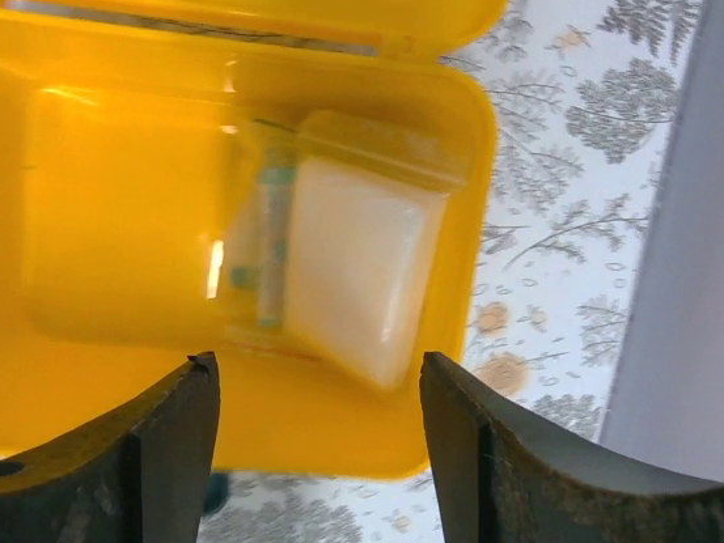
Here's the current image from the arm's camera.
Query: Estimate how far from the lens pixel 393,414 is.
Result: 10.1 inches
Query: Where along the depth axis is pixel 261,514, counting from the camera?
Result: 13.8 inches
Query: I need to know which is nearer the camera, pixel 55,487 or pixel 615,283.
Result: pixel 55,487
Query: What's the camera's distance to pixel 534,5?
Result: 12.9 inches
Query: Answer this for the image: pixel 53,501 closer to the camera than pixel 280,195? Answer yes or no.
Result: yes
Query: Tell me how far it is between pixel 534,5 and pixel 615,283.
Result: 6.7 inches
